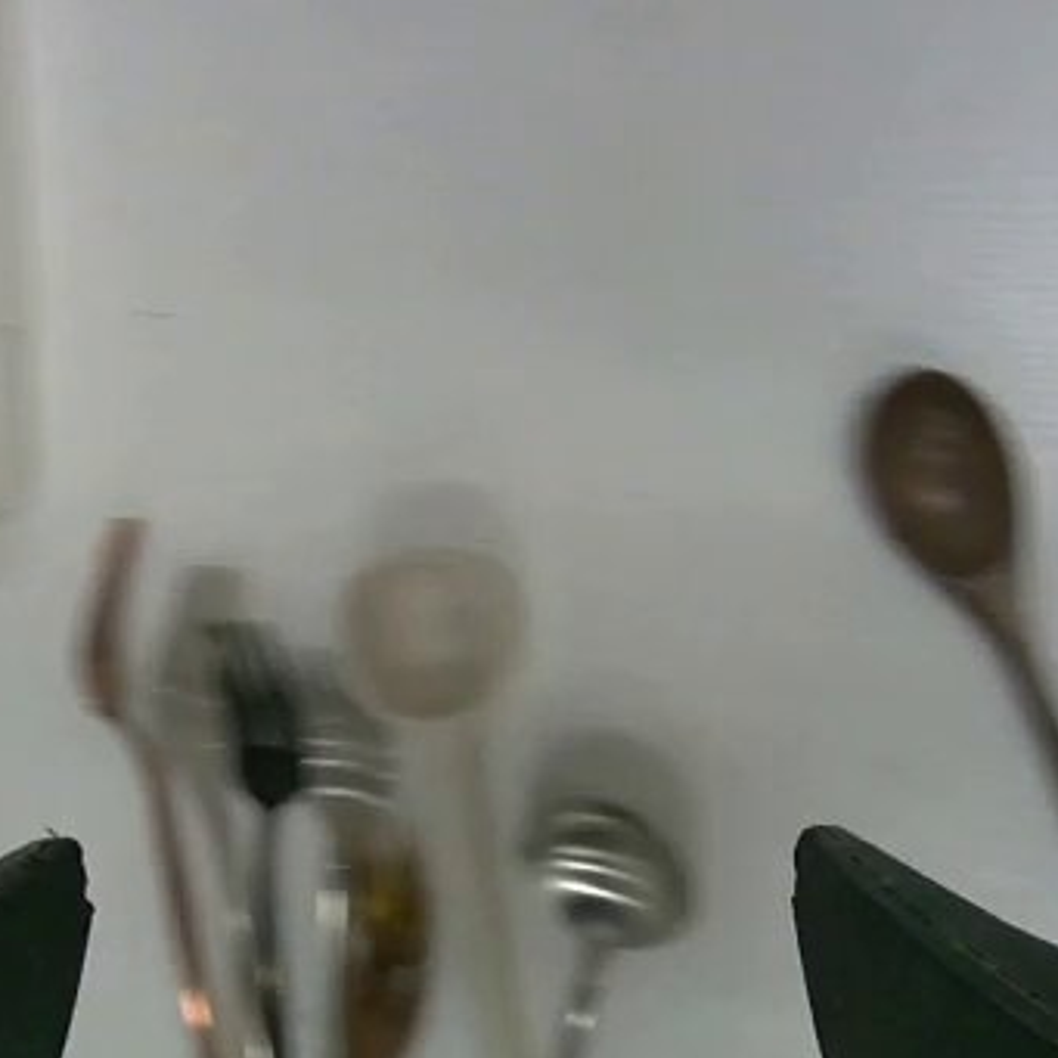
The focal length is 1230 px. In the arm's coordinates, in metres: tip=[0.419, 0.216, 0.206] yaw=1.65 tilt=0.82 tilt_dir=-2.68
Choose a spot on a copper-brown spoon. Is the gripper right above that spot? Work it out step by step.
Copper-brown spoon: at (932, 451)
Where the gripper would land: (722, 688)
Error right in the picture ≈ 0.050 m
Error up in the picture ≈ 0.056 m
Picture right, in the arm's axes = (cos(yaw), sin(yaw)) = (cos(1.65), sin(1.65)) = (-0.079, 0.997)
Picture up, in the arm's axes = (-sin(yaw), cos(yaw)) = (-0.997, -0.079)
Move = error right × picture right + error up × picture up = 0.050 × (-0.079, 0.997) + 0.056 × (-0.997, -0.079) = (-0.060, 0.045) m
New position = tip + move = (0.419, 0.216) + (-0.060, 0.045) = (0.359, 0.261) m
Distance to move = √((-0.060)² + 0.045²) = 0.075 m
Lined up (within 0.02 m)? 0.075 ≥ 0.02, so no
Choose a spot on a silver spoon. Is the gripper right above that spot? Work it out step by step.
Silver spoon: at (615, 885)
Where the gripper would land: (722, 688)
Error right in the picture ≈ -0.025 m
Error up in the picture ≈ -0.051 m
Picture right, in the arm's axes = (cos(yaw), sin(yaw)) = (cos(1.65), sin(1.65)) = (-0.079, 0.997)
Picture up, in the arm's axes = (-sin(yaw), cos(yaw)) = (-0.997, -0.079)
Move = error right × picture right + error up × picture up = -0.025 × (-0.079, 0.997) + (-0.051) × (-0.997, -0.079) = (0.053, -0.021) m
New position = tip + move = (0.419, 0.216) + (0.053, -0.021) = (0.472, 0.195) m
Distance to move = √(0.053² + (-0.021)²) = 0.057 m
Lined up (within 0.02 m)? 0.057 ≥ 0.02, so no
